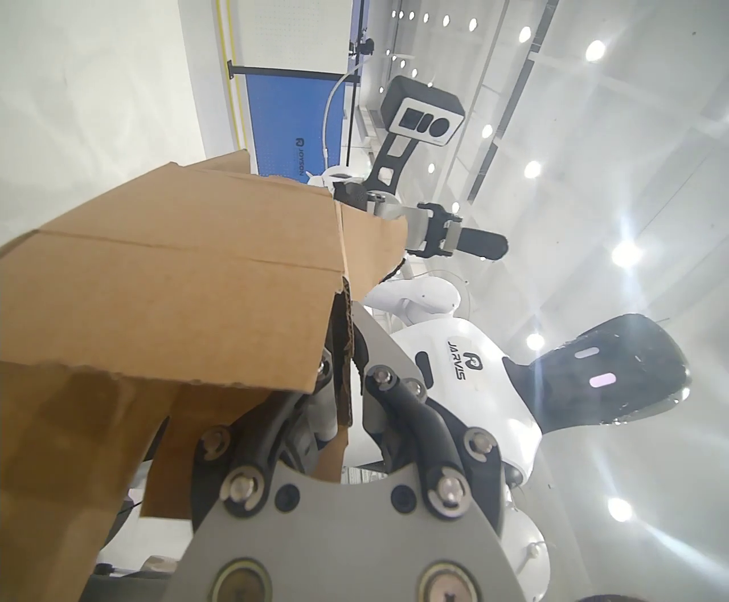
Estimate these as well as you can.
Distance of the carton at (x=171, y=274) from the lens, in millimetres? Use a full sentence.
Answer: In camera coordinates, the carton at (x=171, y=274) has a depth of 75 millimetres.
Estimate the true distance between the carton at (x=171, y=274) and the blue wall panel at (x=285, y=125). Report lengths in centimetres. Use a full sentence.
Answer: The real-world distance between the carton at (x=171, y=274) and the blue wall panel at (x=285, y=125) is approximately 326.9 centimetres.
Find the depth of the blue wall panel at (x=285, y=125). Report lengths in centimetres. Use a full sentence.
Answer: The camera sees the blue wall panel at (x=285, y=125) at a depth of 271.9 centimetres.
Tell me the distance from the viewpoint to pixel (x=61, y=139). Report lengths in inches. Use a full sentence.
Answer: Along the camera's viewing axis, pixel (x=61, y=139) is 9.4 inches out.
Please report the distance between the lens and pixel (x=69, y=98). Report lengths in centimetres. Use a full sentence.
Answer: Pixel (x=69, y=98) lies at roughly 24.1 centimetres from the camera.
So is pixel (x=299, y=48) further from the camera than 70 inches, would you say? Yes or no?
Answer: yes
